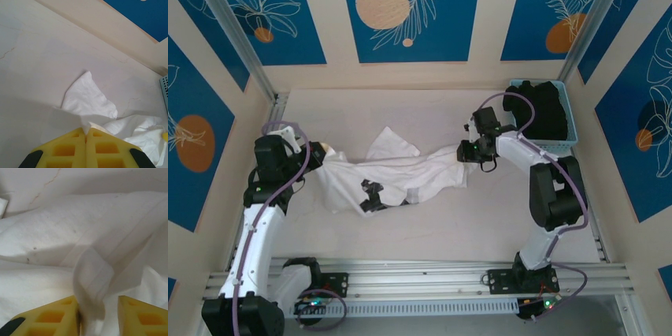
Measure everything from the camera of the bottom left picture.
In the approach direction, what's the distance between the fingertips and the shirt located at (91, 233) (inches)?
0.9 in.

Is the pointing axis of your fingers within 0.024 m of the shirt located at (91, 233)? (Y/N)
N.

